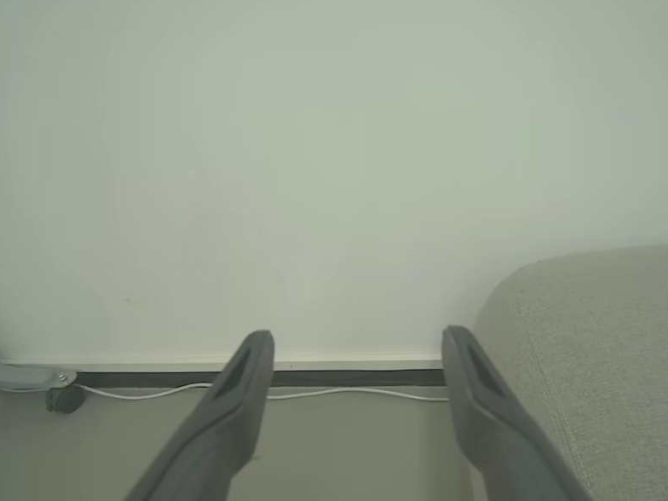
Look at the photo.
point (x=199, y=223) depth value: 660 mm
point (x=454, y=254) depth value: 629 mm
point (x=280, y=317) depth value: 738 mm
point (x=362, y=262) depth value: 658 mm
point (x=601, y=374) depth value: 288 mm
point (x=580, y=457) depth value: 247 mm
